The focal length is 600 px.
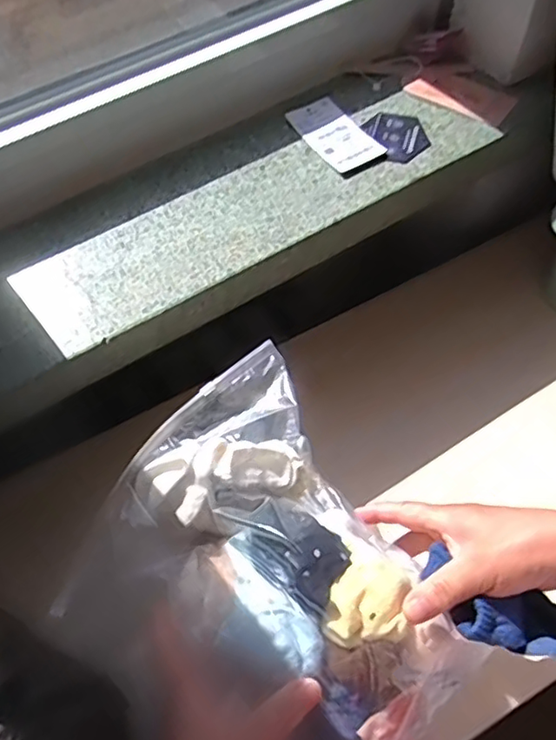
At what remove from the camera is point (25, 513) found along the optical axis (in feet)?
2.027

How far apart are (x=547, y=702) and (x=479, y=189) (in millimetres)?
539

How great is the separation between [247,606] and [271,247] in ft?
0.944

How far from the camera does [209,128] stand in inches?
27.32

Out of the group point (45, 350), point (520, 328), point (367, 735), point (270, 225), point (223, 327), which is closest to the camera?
point (367, 735)

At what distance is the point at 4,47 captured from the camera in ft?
2.890

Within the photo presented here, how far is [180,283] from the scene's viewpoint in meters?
0.495

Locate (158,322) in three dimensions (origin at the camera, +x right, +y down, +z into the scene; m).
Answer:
(-0.098, -0.039, 0.490)

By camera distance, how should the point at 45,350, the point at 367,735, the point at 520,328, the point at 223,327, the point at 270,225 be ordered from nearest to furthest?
the point at 367,735 < the point at 45,350 < the point at 270,225 < the point at 520,328 < the point at 223,327

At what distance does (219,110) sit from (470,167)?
29.1 cm

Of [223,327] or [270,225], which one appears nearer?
[270,225]

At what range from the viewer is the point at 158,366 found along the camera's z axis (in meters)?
0.735

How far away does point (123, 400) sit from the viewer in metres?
0.722

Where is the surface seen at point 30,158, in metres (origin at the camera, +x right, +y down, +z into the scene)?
(-0.235, -0.201, 0.571)

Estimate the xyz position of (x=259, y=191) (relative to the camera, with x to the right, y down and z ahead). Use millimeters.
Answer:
(-17, -161, 548)

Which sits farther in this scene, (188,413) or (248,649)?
(188,413)

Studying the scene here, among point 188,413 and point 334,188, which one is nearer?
point 188,413

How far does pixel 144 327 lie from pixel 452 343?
1.371 ft

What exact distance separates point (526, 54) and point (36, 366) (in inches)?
20.84

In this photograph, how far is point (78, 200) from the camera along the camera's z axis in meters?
0.554

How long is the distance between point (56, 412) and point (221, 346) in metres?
0.216

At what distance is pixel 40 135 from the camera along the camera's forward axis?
573 mm

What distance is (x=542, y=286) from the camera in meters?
0.682
